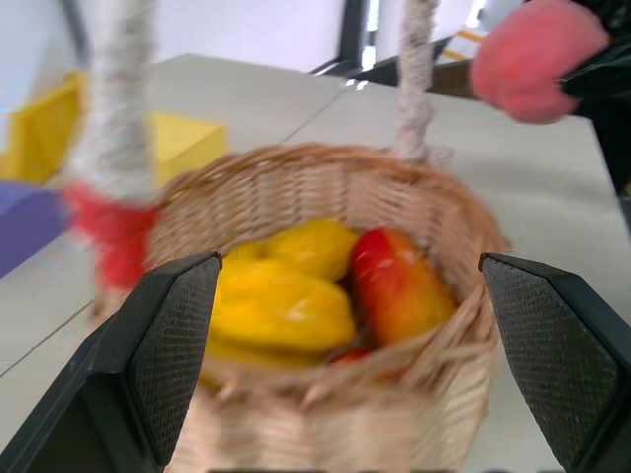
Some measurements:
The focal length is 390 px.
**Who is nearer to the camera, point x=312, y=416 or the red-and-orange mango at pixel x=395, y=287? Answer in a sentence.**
I'd say point x=312, y=416.

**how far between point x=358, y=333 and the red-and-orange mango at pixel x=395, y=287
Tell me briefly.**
0.035 meters or so.

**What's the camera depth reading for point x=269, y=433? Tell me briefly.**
Somewhere near 0.125 meters.

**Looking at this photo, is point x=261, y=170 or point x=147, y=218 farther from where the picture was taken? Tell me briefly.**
Farther: point x=261, y=170

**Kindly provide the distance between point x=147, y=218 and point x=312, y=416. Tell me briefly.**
Around 0.077 meters.

